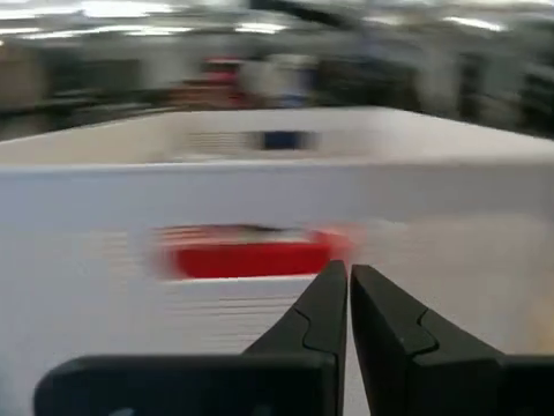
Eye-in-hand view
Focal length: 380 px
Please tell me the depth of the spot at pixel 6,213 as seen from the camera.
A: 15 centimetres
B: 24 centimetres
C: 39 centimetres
A: 15 centimetres
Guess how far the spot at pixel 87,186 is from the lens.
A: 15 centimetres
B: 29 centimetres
A: 15 centimetres
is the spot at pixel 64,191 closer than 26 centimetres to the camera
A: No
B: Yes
B: Yes
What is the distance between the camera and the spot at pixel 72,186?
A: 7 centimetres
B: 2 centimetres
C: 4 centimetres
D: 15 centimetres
D: 15 centimetres
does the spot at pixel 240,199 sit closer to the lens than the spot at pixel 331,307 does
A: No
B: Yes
A: No
